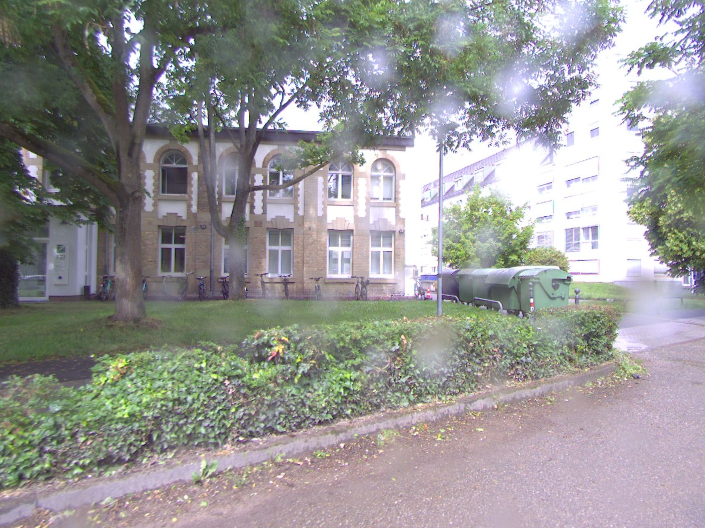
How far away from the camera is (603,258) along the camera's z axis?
41.6 meters

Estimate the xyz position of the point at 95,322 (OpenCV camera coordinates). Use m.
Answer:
(-4.58, 0.99, 7.95)

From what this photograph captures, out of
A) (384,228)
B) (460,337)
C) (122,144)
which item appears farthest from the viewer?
(384,228)

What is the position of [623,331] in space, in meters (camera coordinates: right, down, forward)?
(6.23, 1.50, 10.70)

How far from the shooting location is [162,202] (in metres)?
20.8

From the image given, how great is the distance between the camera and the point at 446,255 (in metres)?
38.8

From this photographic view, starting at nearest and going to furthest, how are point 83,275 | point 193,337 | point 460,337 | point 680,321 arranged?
point 460,337
point 193,337
point 680,321
point 83,275

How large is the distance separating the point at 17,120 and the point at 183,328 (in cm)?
433

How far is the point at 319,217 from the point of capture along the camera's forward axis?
21982mm

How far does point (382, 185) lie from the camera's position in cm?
2320

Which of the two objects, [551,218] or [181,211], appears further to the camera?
[551,218]

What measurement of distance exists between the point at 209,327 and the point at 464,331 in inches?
196

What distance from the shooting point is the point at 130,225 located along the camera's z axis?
852cm

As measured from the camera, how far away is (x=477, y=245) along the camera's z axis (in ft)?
121

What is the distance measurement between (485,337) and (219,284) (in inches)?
705

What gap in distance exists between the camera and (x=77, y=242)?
18.5 m

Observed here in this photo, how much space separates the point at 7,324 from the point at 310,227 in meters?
14.7

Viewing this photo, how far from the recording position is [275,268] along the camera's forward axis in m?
21.9

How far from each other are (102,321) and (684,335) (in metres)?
12.0

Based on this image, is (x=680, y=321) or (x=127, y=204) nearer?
(x=127, y=204)

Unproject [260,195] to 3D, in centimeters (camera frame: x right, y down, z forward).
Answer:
(-442, -314, 2153)

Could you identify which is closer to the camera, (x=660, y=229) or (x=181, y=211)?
(x=181, y=211)

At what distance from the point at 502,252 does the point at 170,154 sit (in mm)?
25476
